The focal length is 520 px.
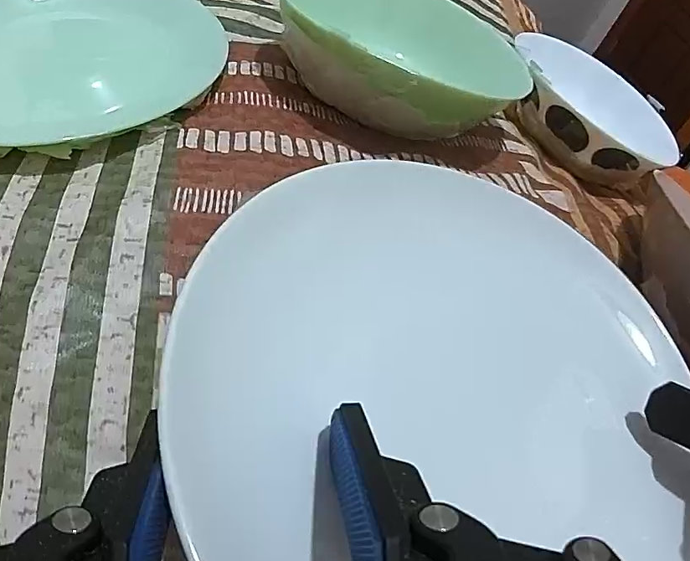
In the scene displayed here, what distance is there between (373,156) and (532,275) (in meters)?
0.088

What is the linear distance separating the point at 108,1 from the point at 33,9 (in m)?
0.047

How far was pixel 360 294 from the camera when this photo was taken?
0.157 meters

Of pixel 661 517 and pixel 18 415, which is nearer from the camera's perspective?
pixel 18 415

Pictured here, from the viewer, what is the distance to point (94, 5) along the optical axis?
25.2cm

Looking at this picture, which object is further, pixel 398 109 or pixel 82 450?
pixel 398 109

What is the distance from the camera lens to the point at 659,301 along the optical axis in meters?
0.217

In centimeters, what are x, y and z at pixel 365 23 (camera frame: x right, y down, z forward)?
(1.8, -15.9, 29.2)

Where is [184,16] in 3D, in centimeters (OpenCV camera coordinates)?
(-8.6, -15.3, 25.7)

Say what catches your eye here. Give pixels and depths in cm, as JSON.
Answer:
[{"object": "white spotted bowl", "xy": [593, 104], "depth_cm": 36.9}, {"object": "green bowl", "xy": [400, 49], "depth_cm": 30.1}, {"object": "green plate", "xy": [57, 58], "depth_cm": 21.6}, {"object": "white plate", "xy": [434, 355], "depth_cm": 15.9}]

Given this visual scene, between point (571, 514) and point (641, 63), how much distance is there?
237.8 centimetres

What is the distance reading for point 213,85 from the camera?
0.232m

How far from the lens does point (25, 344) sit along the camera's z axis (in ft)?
0.428

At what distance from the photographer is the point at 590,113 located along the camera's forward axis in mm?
371

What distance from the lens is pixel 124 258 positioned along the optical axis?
158mm

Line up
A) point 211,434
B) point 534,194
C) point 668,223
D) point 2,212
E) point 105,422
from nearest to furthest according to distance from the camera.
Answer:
point 211,434 < point 105,422 < point 2,212 < point 668,223 < point 534,194

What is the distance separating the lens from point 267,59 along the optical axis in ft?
0.860

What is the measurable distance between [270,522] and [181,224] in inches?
4.30
